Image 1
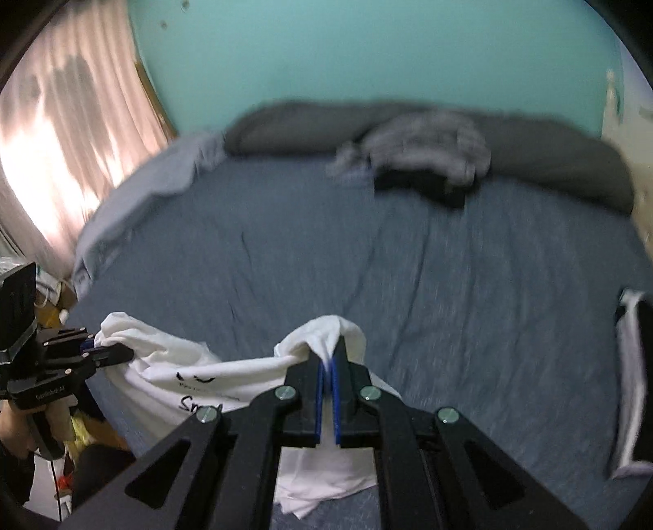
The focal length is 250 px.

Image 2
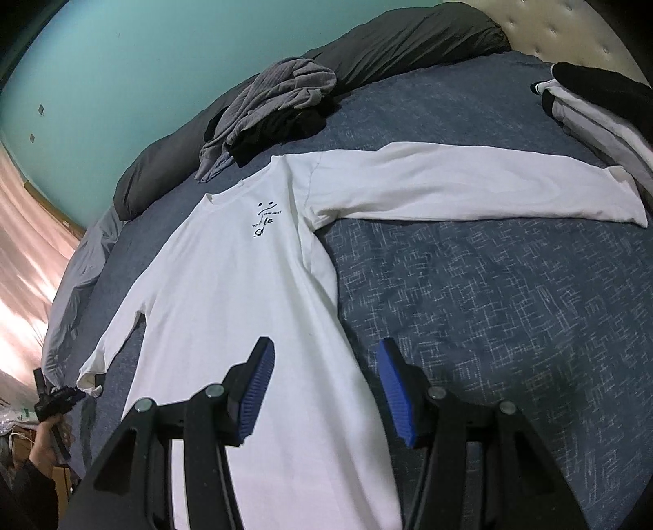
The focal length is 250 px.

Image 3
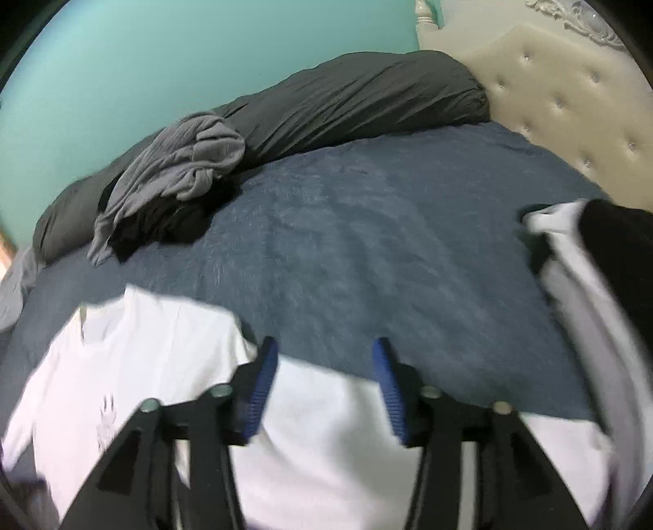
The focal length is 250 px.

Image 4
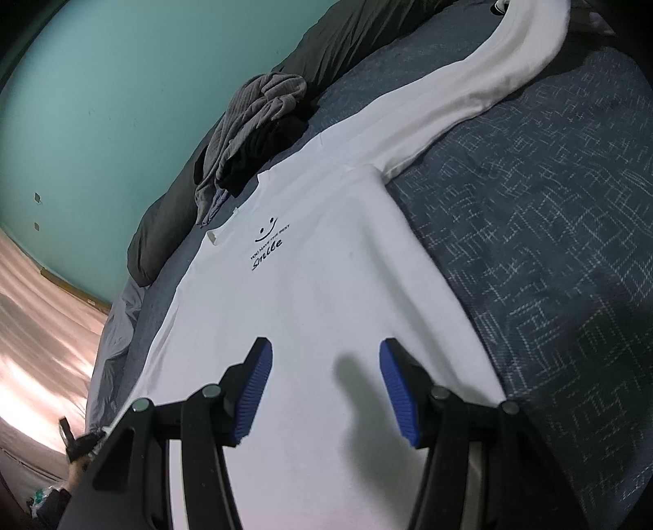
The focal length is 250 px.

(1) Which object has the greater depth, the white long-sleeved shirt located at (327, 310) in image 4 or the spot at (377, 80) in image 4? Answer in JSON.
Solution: {"value": "spot at (377, 80) in image 4"}
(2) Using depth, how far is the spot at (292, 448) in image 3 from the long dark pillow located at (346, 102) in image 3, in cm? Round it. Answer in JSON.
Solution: {"value_cm": 63}
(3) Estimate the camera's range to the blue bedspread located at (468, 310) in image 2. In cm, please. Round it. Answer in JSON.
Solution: {"value_cm": 18}
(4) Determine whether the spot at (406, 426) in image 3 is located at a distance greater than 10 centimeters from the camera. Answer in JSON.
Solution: {"value": false}
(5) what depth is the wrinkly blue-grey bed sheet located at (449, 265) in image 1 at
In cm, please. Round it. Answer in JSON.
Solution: {"value_cm": 47}
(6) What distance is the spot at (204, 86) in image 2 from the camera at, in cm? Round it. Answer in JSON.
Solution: {"value_cm": 79}
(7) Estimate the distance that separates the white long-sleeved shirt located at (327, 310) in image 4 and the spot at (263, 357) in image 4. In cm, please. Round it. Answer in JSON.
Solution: {"value_cm": 6}
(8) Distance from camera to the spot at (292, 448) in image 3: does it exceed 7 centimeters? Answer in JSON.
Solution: {"value": true}
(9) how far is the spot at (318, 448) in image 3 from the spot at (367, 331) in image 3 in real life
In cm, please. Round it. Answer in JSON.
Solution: {"value_cm": 11}
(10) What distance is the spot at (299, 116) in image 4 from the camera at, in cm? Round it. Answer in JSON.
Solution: {"value_cm": 51}
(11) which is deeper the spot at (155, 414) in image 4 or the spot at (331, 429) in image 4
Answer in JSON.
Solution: {"value": "spot at (331, 429) in image 4"}
